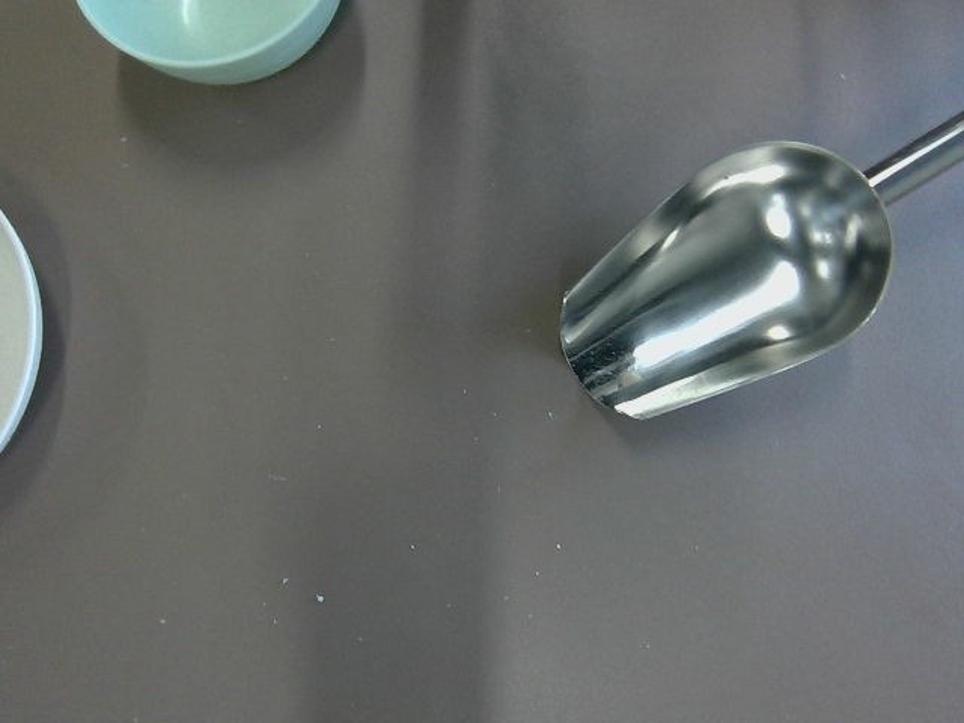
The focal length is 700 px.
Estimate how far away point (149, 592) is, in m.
0.348
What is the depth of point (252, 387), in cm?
35.5
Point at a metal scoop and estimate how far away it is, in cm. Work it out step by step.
Position in the image: (802, 285)
Endpoints: (726, 157), (823, 351)
Size in pixels = sqrt((823 - 726)^2 + (351 - 157)^2) = 217 px
Actual size ≈ 8.8 cm
Depth = focal length * actual size / size in pixels = 700 * 8.8 / 217 = 28.4 cm
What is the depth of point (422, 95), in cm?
36.4
